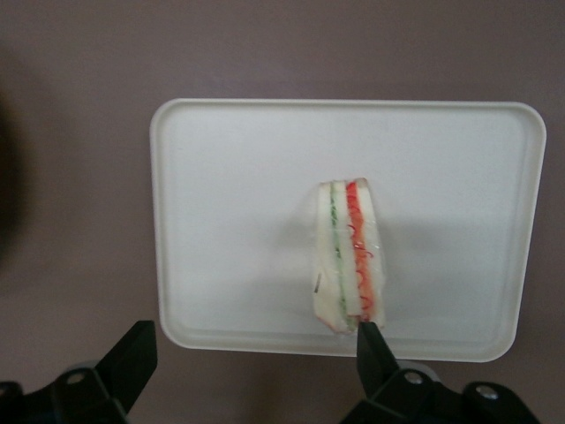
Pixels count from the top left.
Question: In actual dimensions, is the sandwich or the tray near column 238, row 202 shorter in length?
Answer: sandwich

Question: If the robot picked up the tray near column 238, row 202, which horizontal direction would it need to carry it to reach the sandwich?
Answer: right

